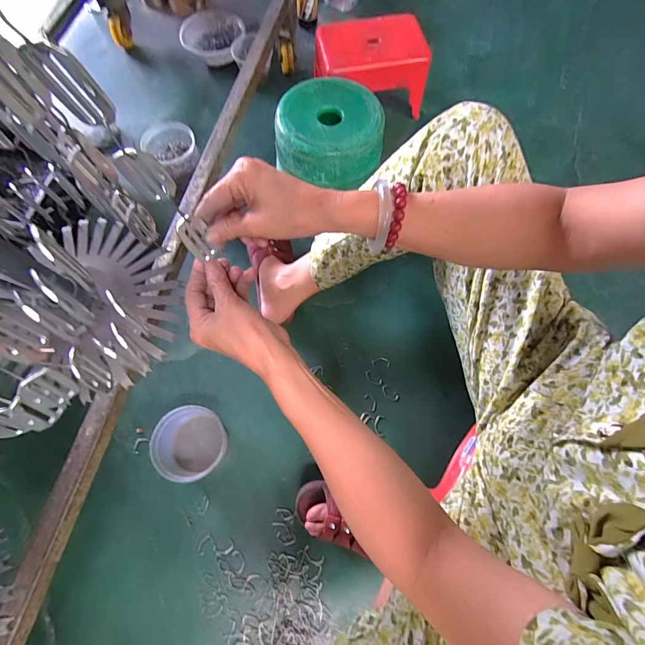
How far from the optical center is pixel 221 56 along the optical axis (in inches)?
35.12

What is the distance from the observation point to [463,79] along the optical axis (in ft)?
3.222

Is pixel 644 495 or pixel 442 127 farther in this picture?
pixel 442 127

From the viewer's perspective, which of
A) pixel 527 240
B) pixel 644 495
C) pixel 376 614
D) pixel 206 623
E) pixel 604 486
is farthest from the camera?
pixel 206 623

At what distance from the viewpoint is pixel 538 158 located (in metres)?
0.928

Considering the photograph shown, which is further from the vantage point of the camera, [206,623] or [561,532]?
[206,623]

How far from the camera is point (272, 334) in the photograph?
315mm

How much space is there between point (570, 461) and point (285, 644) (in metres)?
0.509

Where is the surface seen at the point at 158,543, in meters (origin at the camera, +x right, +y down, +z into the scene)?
(-0.273, 0.367, 0.562)

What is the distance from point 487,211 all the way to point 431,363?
433 millimetres

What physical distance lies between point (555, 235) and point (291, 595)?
60.7 centimetres

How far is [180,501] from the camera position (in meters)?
0.577

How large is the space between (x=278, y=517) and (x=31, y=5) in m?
1.395

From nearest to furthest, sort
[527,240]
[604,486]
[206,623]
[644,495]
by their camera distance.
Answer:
1. [644,495]
2. [604,486]
3. [527,240]
4. [206,623]

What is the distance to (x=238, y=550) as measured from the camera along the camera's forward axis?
55.5 cm

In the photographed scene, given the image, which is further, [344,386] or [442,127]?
[344,386]

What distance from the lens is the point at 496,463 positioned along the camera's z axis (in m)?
0.375

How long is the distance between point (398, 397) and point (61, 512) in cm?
53.2

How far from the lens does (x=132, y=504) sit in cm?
58.3

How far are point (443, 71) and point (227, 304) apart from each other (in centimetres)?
102.0

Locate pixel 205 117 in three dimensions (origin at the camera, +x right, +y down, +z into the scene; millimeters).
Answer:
(-298, -519, 876)

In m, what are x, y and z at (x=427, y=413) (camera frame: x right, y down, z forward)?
(0.193, 0.169, 0.642)

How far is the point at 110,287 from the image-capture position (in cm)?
36.9
